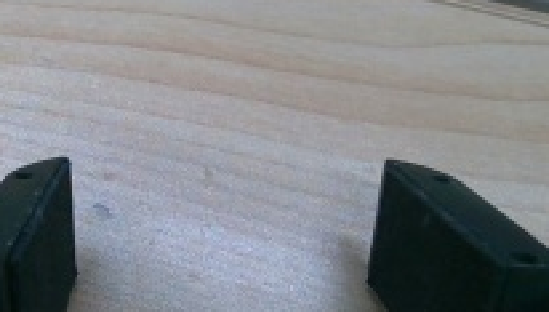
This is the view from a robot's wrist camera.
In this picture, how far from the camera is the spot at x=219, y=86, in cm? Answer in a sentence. The spot at x=219, y=86 has a depth from the camera of 13.3 centimetres.
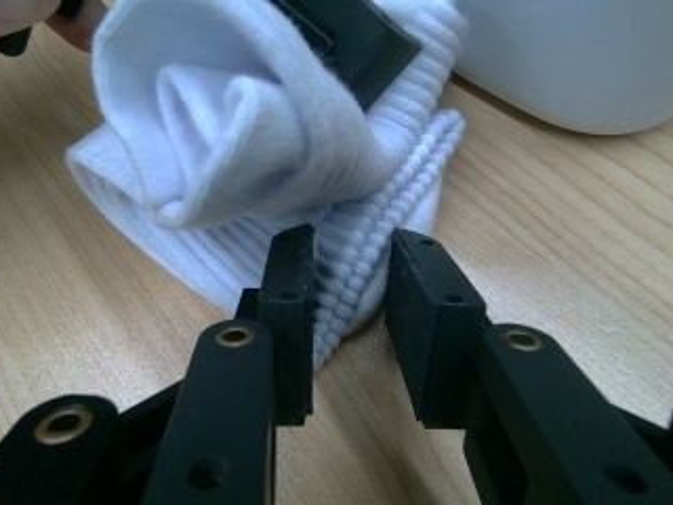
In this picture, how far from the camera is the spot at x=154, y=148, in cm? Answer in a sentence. The spot at x=154, y=148 has a depth from the camera of 7.4 centimetres.
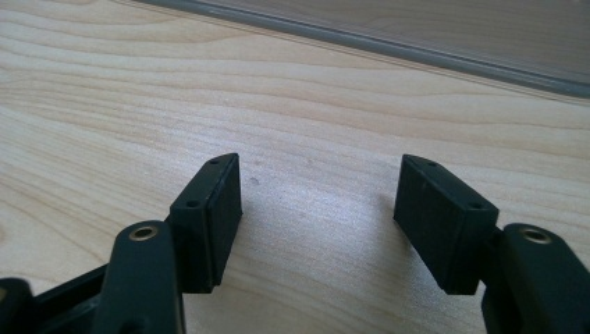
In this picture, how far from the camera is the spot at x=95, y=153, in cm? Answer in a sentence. The spot at x=95, y=153 has a depth from the camera of 12.2 centimetres.
